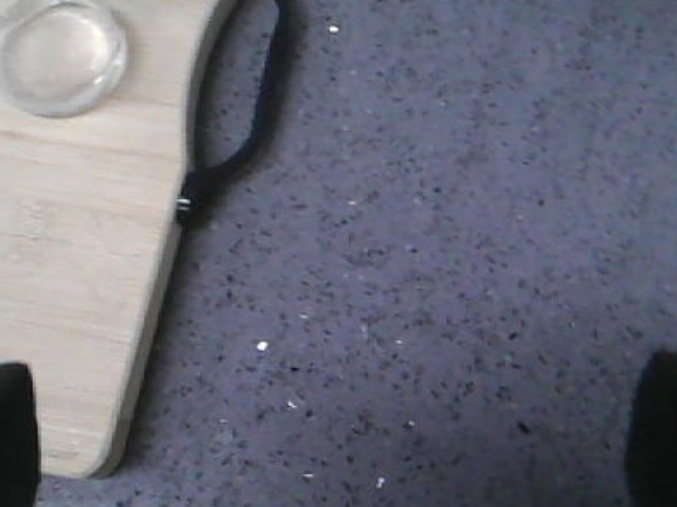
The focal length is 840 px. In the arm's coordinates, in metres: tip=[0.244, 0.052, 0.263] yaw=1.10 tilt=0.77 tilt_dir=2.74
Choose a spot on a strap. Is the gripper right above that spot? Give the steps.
Strap: pixel (205, 181)
Going straight down, the gripper lands at: (384, 489)
Gap right in the image ≈ -0.054 m
Gap up in the image ≈ 0.095 m
Image right, in the arm's axes = (cos(yaw), sin(yaw)) = (cos(1.10), sin(1.10)) = (0.454, 0.891)
Image up, in the arm's axes = (-sin(yaw), cos(yaw)) = (-0.891, 0.454)
Move = gap right · image right + gap up · image up = -0.054 · (0.454, 0.891) + 0.095 · (-0.891, 0.454) = (-0.109, -0.005) m
Goal = tip + move = (0.244, 0.052) + (-0.109, -0.005) = (0.135, 0.047) m
Length of the move = √((-0.109)² + (-0.005)²) = 0.109 m
Lined up (within 0.02 m)? 0.109 ≥ 0.02, so no
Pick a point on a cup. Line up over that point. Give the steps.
Cup: pixel (14, 28)
Going straight down, the gripper lands at: (384, 489)
Gap right in the image ≈ -0.098 m
Gap up in the image ≈ 0.122 m
Image right, in the arm's axes = (cos(yaw), sin(yaw)) = (cos(1.10), sin(1.10)) = (0.454, 0.891)
Image up, in the arm's axes = (-sin(yaw), cos(yaw)) = (-0.891, 0.454)
Move = gap right · image right + gap up · image up = -0.098 · (0.454, 0.891) + 0.122 · (-0.891, 0.454) = (-0.153, -0.032) m
Goal = tip + move = (0.244, 0.052) + (-0.153, -0.032) = (0.091, 0.020) m
Length of the move = √((-0.153)² + (-0.032)²) = 0.156 m
Lined up already (within 0.02 m)? 0.156 ≥ 0.02, so no
